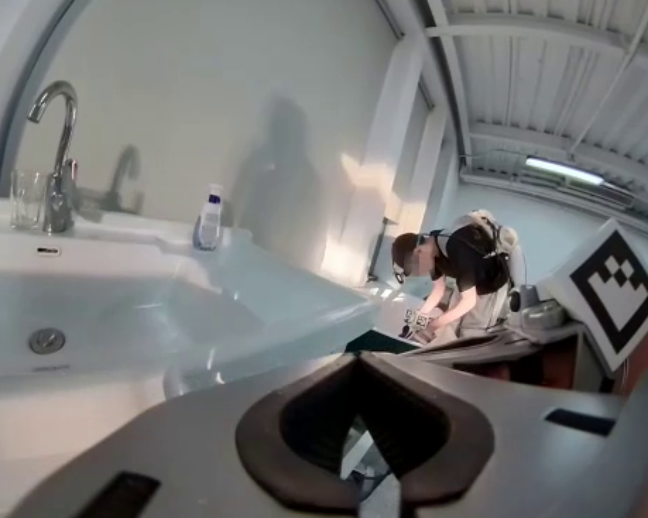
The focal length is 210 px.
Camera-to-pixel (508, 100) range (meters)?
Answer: Roughly 1.44 meters from the viewpoint.
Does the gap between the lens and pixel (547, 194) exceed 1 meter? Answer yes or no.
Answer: Yes.
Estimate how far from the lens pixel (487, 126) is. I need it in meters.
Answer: Around 2.00 meters.
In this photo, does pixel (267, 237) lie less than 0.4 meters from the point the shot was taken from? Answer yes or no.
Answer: No.
